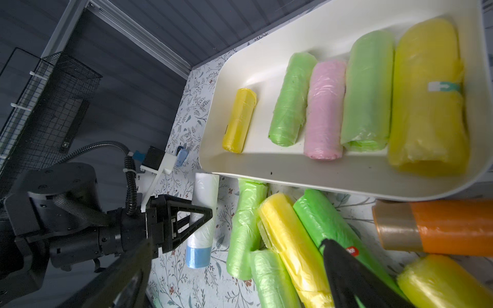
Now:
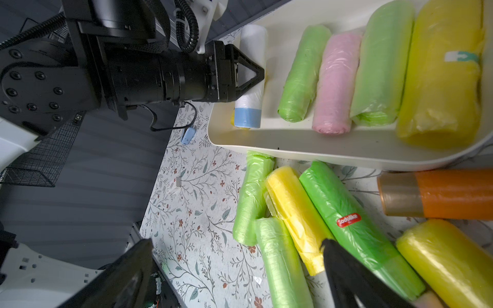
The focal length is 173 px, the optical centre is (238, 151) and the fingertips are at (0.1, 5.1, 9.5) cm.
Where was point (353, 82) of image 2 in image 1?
[341, 108]
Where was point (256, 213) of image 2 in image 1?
[250, 244]
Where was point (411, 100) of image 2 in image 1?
[400, 128]
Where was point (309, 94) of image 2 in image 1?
[298, 120]
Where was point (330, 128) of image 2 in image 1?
[322, 155]
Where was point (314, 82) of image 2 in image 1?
[303, 107]
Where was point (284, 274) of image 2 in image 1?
out of view
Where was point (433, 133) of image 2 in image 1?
[425, 161]
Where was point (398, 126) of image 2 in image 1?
[389, 153]
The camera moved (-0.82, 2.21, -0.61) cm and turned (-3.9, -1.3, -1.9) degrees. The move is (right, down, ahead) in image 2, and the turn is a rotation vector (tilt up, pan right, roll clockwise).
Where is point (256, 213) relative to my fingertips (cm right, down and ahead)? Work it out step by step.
In image 1: (250, 244)
Lens distortion: small, but non-square pixels can throw off triangulation
Depth by eye ≈ 27.9 cm
Right of the camera ≈ 2.8 cm
Down from the camera ≈ 9.4 cm
From the fingertips = (right, down, depth) − fingertips = (2.8, 9.4, 27.9) − (0.1, 5.1, 9.5) = (2.7, 4.3, 18.4) cm
Is that point where the fingertips would close? no
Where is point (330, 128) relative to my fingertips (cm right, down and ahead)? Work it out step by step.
In image 1: (322, 155)
Lens distortion: small, but non-square pixels can throw off triangulation
Depth by eye ≈ 24.0 cm
Right of the camera ≈ 12.8 cm
Down from the camera ≈ -2.9 cm
From the fingertips = (right, down, depth) − fingertips = (12.8, -2.9, 24.0) − (0.1, 5.1, 9.5) = (12.7, -8.0, 14.5) cm
Is that point where the fingertips would close? no
